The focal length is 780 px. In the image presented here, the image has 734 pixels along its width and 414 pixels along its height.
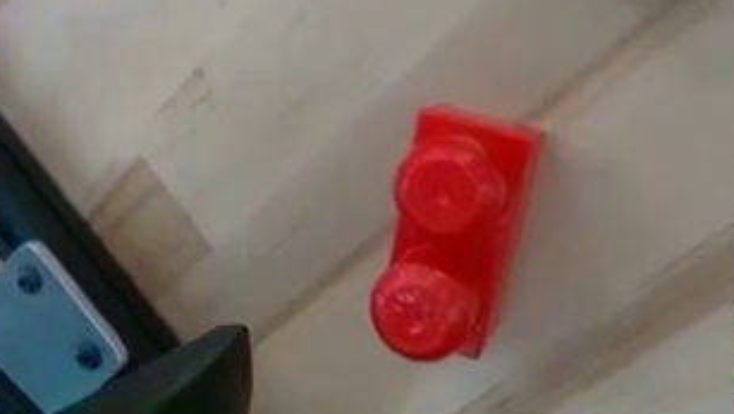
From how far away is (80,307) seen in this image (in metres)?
0.25

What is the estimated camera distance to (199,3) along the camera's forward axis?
23.9 centimetres

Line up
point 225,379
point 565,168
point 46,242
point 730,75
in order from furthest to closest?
point 46,242, point 565,168, point 730,75, point 225,379

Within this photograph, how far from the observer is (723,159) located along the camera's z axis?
0.631 ft

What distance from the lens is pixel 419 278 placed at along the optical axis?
0.625ft

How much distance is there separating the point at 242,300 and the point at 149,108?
2.68 inches

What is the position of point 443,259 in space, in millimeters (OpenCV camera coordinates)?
(19, 13, 194)

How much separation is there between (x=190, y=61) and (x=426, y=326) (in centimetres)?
11.5

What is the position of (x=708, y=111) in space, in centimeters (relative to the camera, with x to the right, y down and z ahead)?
(8.7, -2.4, 19.1)

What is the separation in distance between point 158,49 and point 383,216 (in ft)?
0.29

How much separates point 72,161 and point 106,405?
0.20 m

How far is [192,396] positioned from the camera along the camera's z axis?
3.46 inches

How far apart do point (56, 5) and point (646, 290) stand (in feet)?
0.67

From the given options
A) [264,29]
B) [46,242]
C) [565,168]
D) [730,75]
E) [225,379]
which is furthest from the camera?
[46,242]

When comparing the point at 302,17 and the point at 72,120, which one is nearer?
the point at 302,17

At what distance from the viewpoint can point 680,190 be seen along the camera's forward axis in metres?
0.20

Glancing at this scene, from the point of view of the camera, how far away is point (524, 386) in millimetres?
225

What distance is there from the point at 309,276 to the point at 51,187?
9.6cm

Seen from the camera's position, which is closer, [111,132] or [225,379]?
[225,379]

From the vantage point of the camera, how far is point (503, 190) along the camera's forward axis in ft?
0.60

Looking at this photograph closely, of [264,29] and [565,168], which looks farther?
[264,29]

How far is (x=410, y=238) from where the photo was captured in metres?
0.20

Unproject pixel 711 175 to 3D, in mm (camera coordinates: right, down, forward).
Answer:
(90, -8, 194)
